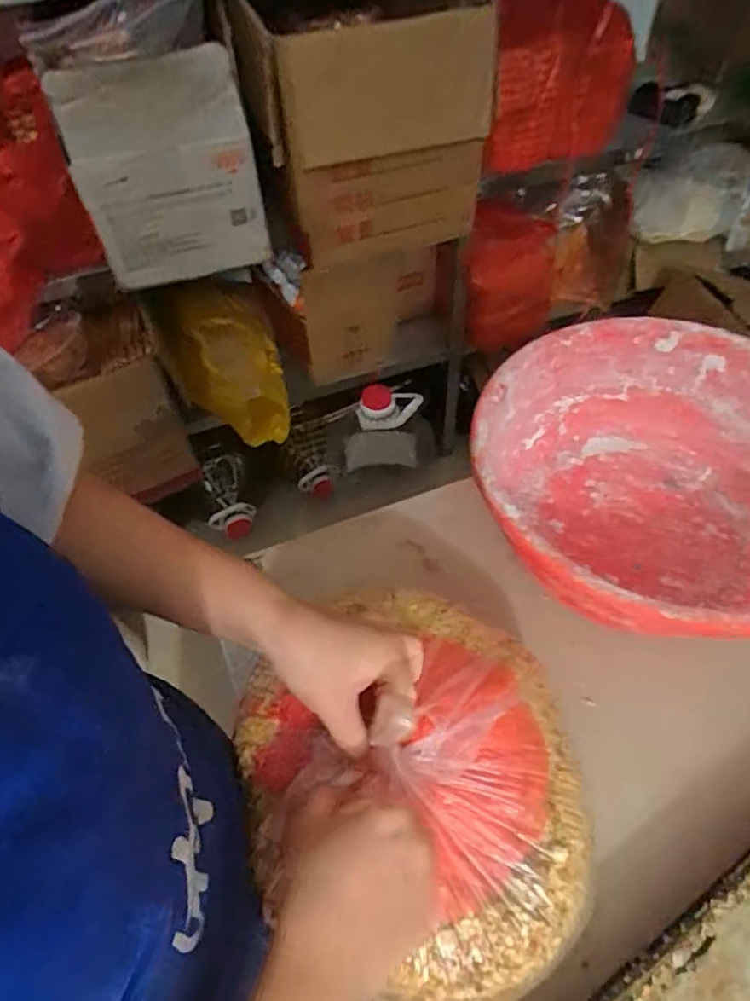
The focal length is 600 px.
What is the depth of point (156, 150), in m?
0.889
